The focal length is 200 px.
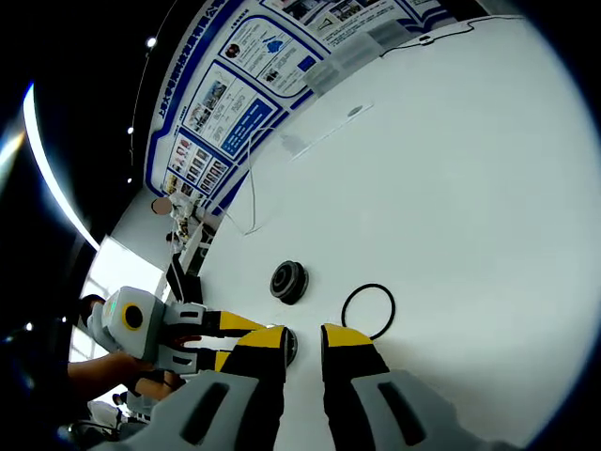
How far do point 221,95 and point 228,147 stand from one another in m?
0.818

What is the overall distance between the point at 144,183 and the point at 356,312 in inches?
197.88

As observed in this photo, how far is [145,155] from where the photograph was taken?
2.662 meters

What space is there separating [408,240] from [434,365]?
9.2 cm

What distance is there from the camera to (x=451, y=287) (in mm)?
93

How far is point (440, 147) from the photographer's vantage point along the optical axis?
14.8cm

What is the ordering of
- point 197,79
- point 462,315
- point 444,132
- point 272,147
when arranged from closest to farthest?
point 462,315 → point 444,132 → point 272,147 → point 197,79

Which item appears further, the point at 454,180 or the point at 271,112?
the point at 271,112

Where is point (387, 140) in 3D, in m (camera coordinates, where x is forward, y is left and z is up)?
(0.225, -0.109, 0.121)

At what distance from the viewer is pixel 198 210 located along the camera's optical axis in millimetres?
2124

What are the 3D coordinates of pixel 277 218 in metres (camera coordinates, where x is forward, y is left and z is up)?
(0.352, 0.048, 0.025)

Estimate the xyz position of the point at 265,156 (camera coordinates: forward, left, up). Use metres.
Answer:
(0.877, 0.183, 0.358)

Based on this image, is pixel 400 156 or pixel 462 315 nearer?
pixel 462 315

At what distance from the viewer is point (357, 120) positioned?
1.090ft

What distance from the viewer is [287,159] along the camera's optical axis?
533mm

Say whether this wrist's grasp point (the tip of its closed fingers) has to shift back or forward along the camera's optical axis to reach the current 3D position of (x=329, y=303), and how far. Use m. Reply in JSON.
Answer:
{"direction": "forward", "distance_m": 0.037}

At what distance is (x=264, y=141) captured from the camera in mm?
2368

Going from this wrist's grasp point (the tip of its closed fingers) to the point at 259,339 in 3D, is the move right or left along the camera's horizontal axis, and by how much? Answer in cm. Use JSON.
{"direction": "left", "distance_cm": 2.5}

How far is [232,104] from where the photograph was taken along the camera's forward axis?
1923 mm

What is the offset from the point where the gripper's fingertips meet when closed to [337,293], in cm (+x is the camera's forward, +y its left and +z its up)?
(3.6, -2.4, 1.0)

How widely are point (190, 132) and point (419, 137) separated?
3.068 metres

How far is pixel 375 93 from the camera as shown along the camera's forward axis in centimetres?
34.8

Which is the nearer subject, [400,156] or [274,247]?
[400,156]

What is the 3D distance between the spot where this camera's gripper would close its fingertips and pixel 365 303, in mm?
44

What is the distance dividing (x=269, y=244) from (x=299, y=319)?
0.529 ft

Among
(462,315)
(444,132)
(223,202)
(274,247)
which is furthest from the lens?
(223,202)

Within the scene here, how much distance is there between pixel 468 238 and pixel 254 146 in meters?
2.729
